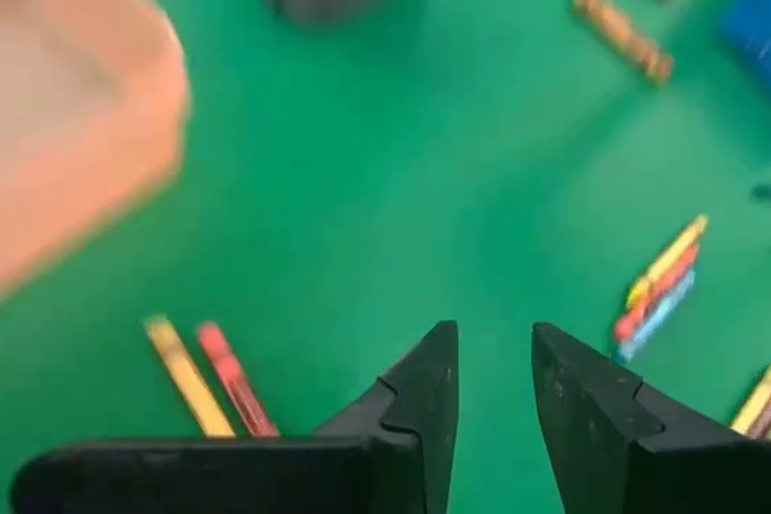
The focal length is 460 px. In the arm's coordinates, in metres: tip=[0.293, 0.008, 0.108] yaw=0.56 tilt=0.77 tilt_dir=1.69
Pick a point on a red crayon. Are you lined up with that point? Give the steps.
Red crayon: at (217, 350)
Going straight down, the gripper lands at: (382, 380)
Error right in the picture ≈ -0.069 m
Error up in the picture ≈ 0.009 m
Picture right, in the arm's axes = (cos(yaw), sin(yaw)) = (cos(0.56), sin(0.56)) = (0.847, 0.531)
Picture up, in the arm's axes = (-sin(yaw), cos(yaw)) = (-0.531, 0.847)
Move = error right × picture right + error up × picture up = -0.069 × (0.847, 0.531) + 0.009 × (-0.531, 0.847) = (-0.063, -0.029) m
Goal = tip + move = (0.293, 0.008) + (-0.063, -0.029) = (0.230, -0.021) m
Length of the move = √((-0.063)² + (-0.029)²) = 0.069 m
Lined up (within 0.02 m)? 0.069 ≥ 0.02, so no
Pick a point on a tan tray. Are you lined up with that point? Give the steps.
Tan tray: at (90, 83)
Going straight down, the gripper lands at: (382, 380)
Error right in the picture ≈ -0.135 m
Error up in the picture ≈ 0.119 m
Picture right, in the arm's axes = (cos(yaw), sin(yaw)) = (cos(0.56), sin(0.56)) = (0.847, 0.531)
Picture up, in the arm's axes = (-sin(yaw), cos(yaw)) = (-0.531, 0.847)
Move = error right × picture right + error up × picture up = -0.135 × (0.847, 0.531) + 0.119 × (-0.531, 0.847) = (-0.178, 0.029) m
Goal = tip + move = (0.293, 0.008) + (-0.178, 0.029) = (0.115, 0.037) m
Length of the move = √((-0.178)² + 0.029²) = 0.180 m
Lined up (within 0.02 m)? 0.180 ≥ 0.02, so no
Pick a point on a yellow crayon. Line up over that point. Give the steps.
Yellow crayon: at (757, 400)
Going straight down, the gripper lands at: (382, 380)
Error right in the picture ≈ 0.229 m
Error up in the picture ≈ -0.006 m
Picture right, in the arm's axes = (cos(yaw), sin(yaw)) = (cos(0.56), sin(0.56)) = (0.847, 0.531)
Picture up, in the arm's axes = (-sin(yaw), cos(yaw)) = (-0.531, 0.847)
Move = error right × picture right + error up × picture up = 0.229 × (0.847, 0.531) + (-0.006) × (-0.531, 0.847) = (0.197, 0.117) m
Goal = tip + move = (0.293, 0.008) + (0.197, 0.117) = (0.490, 0.125) m
Length of the move = √(0.197² + 0.117²) = 0.229 m
Lined up already (within 0.02 m)? 0.229 ≥ 0.02, so no
